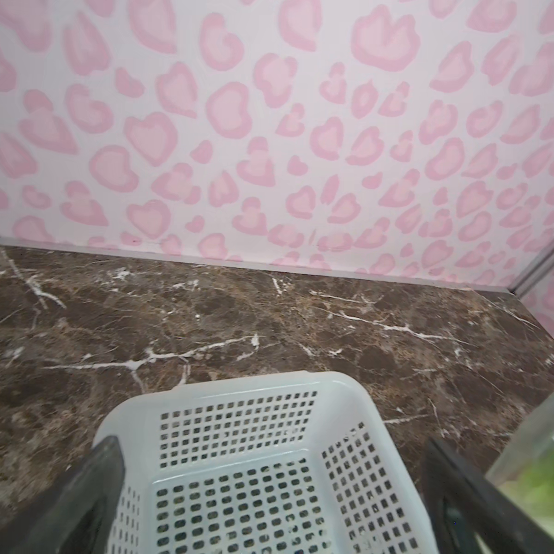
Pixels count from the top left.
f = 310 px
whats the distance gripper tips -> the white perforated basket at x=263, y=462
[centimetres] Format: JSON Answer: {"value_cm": 29.9}
